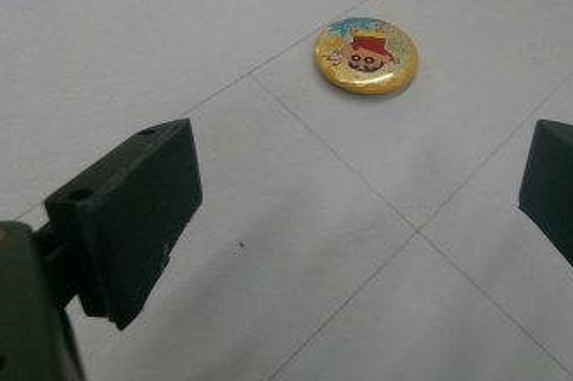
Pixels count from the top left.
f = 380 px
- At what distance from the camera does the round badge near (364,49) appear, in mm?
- Around 156 millimetres
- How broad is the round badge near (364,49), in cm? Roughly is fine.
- Around 4 centimetres
